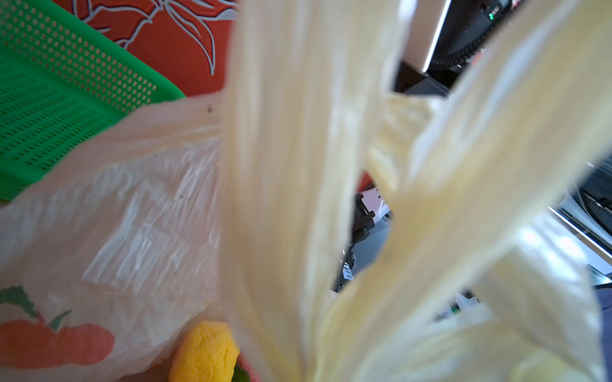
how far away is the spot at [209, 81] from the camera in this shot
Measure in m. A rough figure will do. 0.59 meters
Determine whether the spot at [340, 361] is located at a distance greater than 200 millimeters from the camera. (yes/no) No
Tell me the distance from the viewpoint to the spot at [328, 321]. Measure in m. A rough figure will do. 0.13 meters
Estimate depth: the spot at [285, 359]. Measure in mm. 62 millimeters
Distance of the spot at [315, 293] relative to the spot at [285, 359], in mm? 84 millimeters
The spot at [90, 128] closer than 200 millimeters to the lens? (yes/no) No
